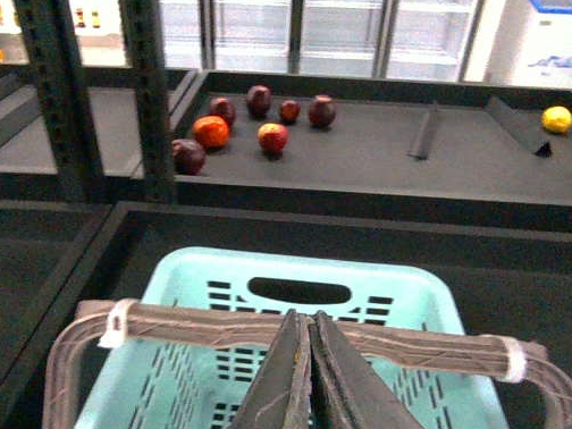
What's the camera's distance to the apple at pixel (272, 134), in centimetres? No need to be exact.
The apple at pixel (272, 134) sits about 111 cm away.
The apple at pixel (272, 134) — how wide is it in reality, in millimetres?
Best guess: 70 mm.
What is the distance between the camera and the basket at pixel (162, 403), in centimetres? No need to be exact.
Estimated at 41 cm.
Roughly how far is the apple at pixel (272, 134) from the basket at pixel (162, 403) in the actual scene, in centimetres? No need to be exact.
Approximately 80 cm.
